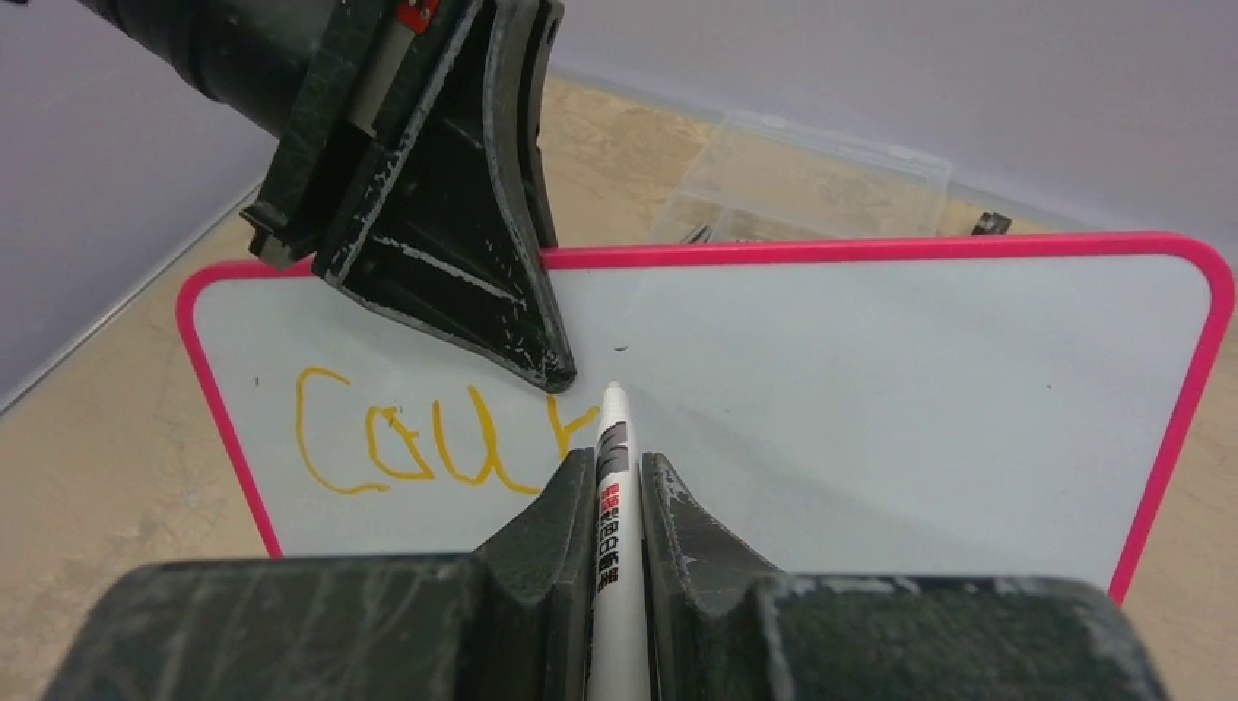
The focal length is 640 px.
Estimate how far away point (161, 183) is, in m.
0.584
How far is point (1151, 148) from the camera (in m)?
0.450
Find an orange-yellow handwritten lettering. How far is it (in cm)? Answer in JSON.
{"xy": [375, 412], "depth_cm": 24.0}
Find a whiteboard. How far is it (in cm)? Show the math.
Pixel: (913, 400)
Opposite edges: (224, 437), (1190, 414)
Size in the image = √((1190 − 224)² + (437 − 414)²) = 966 px
True size ≈ 34.9 cm
Distance from the camera = focal length × true size ÷ size in the image = 640 × 34.9 ÷ 966 = 23.1 cm
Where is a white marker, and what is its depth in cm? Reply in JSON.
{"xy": [616, 497], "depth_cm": 12.4}
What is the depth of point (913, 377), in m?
0.213
